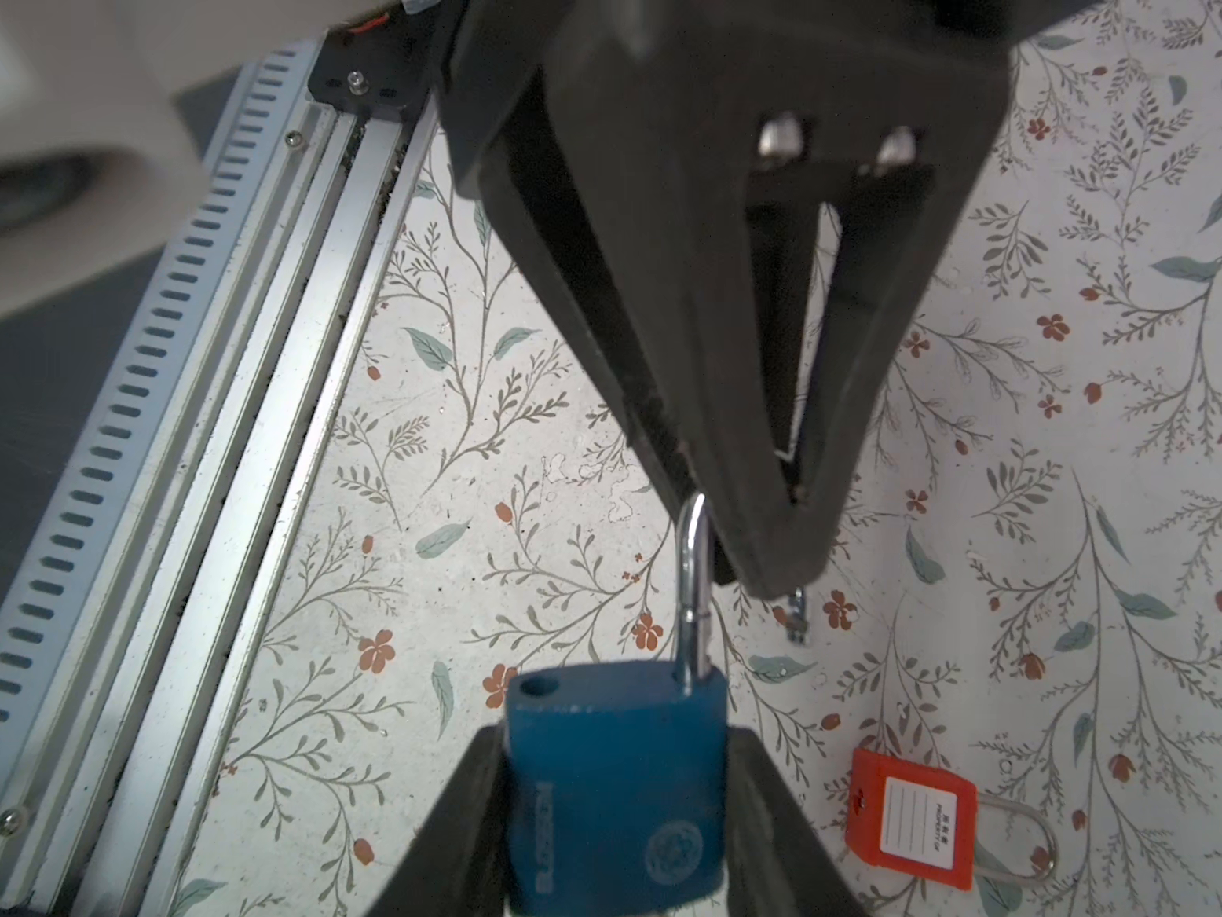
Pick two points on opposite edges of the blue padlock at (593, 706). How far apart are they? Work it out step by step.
True size ≈ 3.6 cm
Edges: (506, 708), (726, 704)
Size in pixels = √((726 - 506)² + (708 - 704)²) = 220 px
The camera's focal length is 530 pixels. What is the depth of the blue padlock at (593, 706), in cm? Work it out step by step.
Distance = focal length × true size / size in pixels = 530 × 3.6 / 220 = 8.7 cm
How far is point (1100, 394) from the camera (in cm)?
28.8
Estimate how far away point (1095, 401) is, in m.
0.287
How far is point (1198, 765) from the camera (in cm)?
24.5
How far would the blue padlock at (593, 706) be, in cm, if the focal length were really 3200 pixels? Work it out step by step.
Distance = focal length × true size / size in pixels = 3200 × 3.6 / 220 = 52.4 cm
